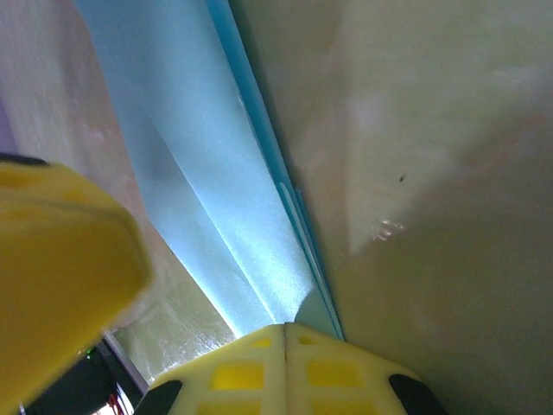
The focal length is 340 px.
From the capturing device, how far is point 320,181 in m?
0.071

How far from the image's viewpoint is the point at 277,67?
0.071 meters

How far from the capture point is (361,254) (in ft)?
0.224

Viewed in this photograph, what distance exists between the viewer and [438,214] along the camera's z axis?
0.054m

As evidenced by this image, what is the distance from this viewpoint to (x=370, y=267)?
6.8 centimetres

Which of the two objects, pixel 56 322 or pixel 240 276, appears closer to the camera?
pixel 56 322

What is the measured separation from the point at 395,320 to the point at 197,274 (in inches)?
3.26

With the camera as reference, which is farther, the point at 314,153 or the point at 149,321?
the point at 149,321

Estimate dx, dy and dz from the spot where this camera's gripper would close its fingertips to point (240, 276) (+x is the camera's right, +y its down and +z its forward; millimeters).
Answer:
(-14, -15, 12)

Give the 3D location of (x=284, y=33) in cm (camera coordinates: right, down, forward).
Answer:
(0.1, -3.5, 6.7)

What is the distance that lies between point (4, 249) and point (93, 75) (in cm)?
14.0

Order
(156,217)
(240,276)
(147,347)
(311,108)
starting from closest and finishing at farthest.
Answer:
(311,108), (240,276), (156,217), (147,347)

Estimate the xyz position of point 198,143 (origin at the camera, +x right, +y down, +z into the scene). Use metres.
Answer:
(-0.024, -0.019, 0.100)

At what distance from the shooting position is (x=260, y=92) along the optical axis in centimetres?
7.6

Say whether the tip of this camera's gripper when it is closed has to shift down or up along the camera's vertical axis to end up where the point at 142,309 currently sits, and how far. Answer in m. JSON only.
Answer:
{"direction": "down", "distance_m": 0.026}

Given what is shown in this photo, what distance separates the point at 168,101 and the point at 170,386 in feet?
0.266

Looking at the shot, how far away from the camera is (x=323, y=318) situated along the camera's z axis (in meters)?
0.081

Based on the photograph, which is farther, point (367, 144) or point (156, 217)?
point (156, 217)

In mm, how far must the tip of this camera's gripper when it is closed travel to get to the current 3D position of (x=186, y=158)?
63

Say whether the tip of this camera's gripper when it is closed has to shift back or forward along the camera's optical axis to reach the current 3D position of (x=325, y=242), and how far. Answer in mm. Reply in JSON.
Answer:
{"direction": "back", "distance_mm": 18}

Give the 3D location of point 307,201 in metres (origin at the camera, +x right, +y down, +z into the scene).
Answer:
(0.006, -0.002, 0.076)

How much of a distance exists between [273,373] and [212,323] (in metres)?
0.073

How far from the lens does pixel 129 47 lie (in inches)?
4.53

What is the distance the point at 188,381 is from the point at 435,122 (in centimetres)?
6.3

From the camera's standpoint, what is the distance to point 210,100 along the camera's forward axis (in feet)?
0.293

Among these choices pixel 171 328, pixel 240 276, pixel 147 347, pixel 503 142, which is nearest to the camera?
pixel 503 142
